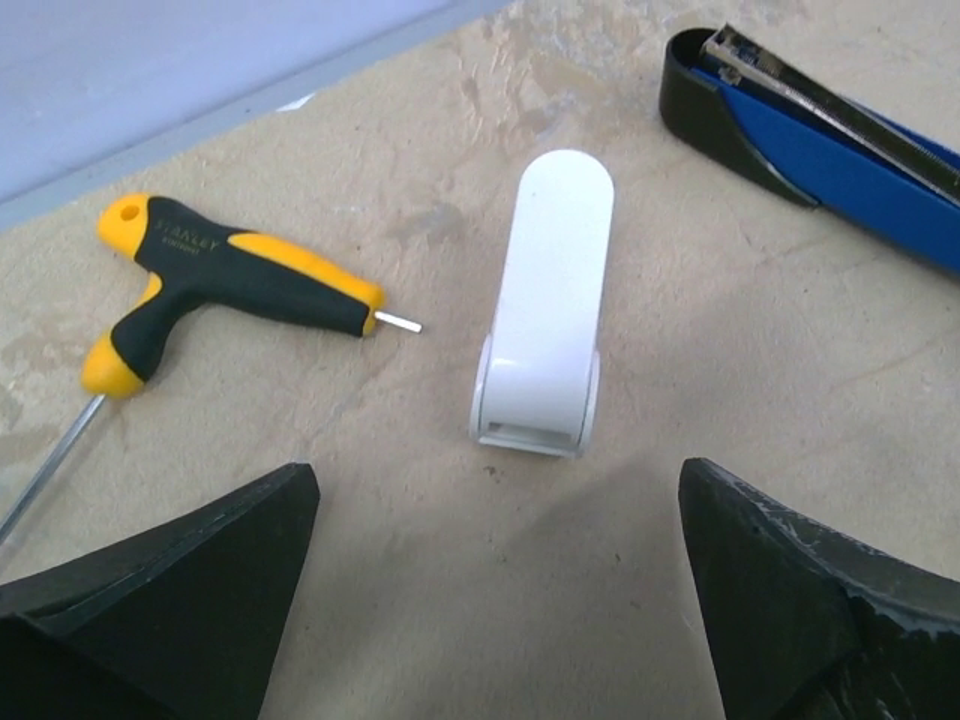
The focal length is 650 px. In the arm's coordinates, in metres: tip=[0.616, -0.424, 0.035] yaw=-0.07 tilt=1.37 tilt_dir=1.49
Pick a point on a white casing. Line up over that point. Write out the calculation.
White casing: at (533, 411)
Going straight down, the gripper lands at: (497, 488)
Offset right in the image: about 0.006 m
Offset up in the image: about 0.008 m
Image right, in the arm's axes = (cos(yaw), sin(yaw)) = (cos(-0.07), sin(-0.07)) = (0.998, -0.070)
Image up, in the arm's axes = (-sin(yaw), cos(yaw)) = (0.070, 0.998)
Move = offset right * image right + offset up * image up = 0.006 * (0.998, -0.070) + 0.008 * (0.070, 0.998) = (0.007, 0.008) m
New position = tip + move = (0.616, -0.424) + (0.007, 0.008) = (0.623, -0.416) m
Distance to move = sqrt(0.007^2 + 0.008^2) = 0.011 m
Lined up to begin with (within 0.02 m)? 0.011 < 0.02, so yes
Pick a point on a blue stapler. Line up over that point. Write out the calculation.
Blue stapler: at (794, 135)
Going straight down, the gripper lands at: (497, 488)
Offset right in the image: about 0.083 m
Offset up in the image: about 0.101 m
Image right, in the arm's axes = (cos(yaw), sin(yaw)) = (cos(-0.07), sin(-0.07)) = (0.998, -0.070)
Image up, in the arm's axes = (-sin(yaw), cos(yaw)) = (0.070, 0.998)
Move = offset right * image right + offset up * image up = 0.083 * (0.998, -0.070) + 0.101 * (0.070, 0.998) = (0.090, 0.095) m
New position = tip + move = (0.616, -0.424) + (0.090, 0.095) = (0.706, -0.329) m
Distance to move = sqrt(0.090^2 + 0.095^2) = 0.131 m
Lined up to begin with (within 0.02 m)? 0.131 >= 0.02, so no
